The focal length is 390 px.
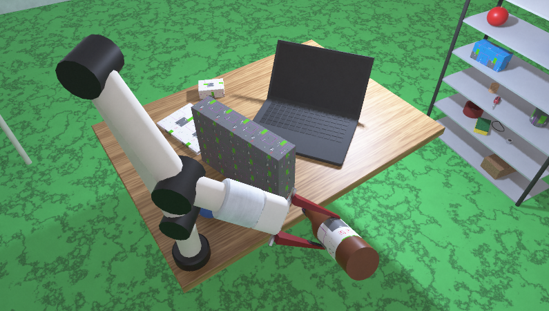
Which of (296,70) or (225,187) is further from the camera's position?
(296,70)

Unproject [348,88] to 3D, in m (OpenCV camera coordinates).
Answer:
(0.231, -0.210, 1.220)

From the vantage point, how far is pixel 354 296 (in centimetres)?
153.9

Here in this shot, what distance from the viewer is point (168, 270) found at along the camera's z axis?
5.343 ft

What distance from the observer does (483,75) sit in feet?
6.550

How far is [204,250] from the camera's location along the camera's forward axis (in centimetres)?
88.7

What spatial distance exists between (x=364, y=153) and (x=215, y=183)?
2.038 feet

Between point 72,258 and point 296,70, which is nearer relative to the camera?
point 296,70

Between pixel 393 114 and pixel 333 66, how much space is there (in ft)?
0.820

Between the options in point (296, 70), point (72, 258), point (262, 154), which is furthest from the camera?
point (72, 258)

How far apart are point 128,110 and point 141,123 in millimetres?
25

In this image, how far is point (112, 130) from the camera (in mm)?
619

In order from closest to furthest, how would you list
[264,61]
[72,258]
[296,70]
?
[296,70]
[264,61]
[72,258]

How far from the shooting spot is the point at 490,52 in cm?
173.0

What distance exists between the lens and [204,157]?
1108mm

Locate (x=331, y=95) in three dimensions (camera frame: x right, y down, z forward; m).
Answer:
(0.180, -0.189, 1.240)

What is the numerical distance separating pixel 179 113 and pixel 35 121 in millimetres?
1512

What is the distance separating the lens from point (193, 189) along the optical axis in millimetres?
605

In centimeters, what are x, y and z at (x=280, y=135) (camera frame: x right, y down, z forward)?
(1.9, -6.2, 118.1)

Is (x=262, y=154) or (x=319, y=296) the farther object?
(x=319, y=296)

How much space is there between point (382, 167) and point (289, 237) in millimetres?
508

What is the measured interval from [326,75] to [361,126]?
0.195 meters

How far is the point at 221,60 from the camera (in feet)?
8.937
